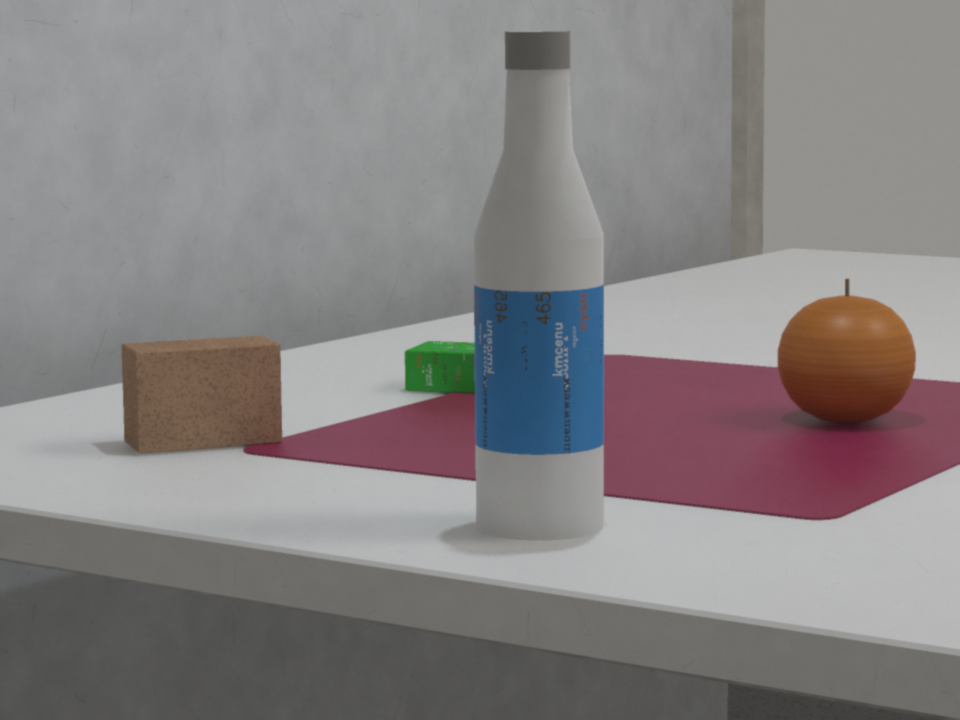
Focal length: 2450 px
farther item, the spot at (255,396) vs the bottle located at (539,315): spot at (255,396)
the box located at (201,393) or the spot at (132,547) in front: spot at (132,547)
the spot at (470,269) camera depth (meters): 2.04
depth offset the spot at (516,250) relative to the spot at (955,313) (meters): -0.79
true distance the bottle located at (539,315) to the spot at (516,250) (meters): 0.03
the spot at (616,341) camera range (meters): 1.76
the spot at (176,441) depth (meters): 1.34
